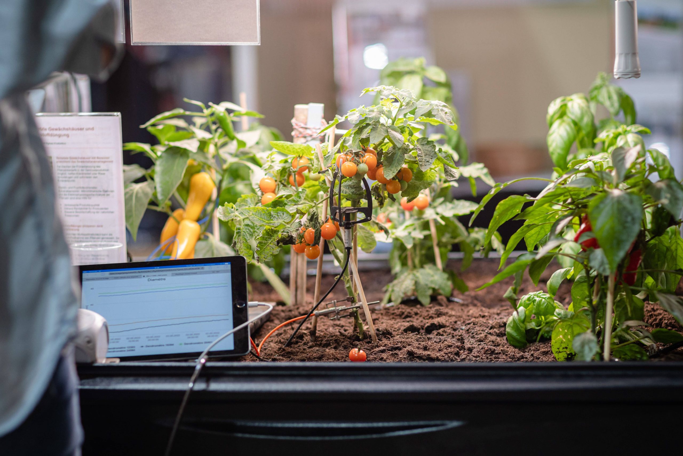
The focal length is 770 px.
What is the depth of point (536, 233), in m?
0.88
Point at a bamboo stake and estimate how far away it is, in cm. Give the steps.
Pixel: (322, 249)
Endpoints: (314, 341), (328, 143)
Size in pixels = sqrt((328 - 314)^2 + (341 - 143)^2) = 198 px
Physical size ≈ 24.9 cm
Depth = focal length * physical size / size in pixels = 770 * 24.9 / 198 = 96.8 cm
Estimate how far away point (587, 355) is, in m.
0.75
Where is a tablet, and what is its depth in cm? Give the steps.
Pixel: (169, 307)
Endpoints: (80, 303), (246, 310)
Size in pixels = sqrt((246 - 80)^2 + (310 - 303)^2) = 166 px
Physical size ≈ 18.7 cm
Depth = focal length * physical size / size in pixels = 770 * 18.7 / 166 = 86.7 cm
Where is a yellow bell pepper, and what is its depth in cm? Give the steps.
Pixel: (198, 195)
Endpoints: (190, 219), (206, 172)
Size in pixels = sqrt((206 - 190)^2 + (219 - 172)^2) = 50 px
Physical size ≈ 7.6 cm
Depth = focal length * physical size / size in pixels = 770 * 7.6 / 50 = 117.0 cm
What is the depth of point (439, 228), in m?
1.24
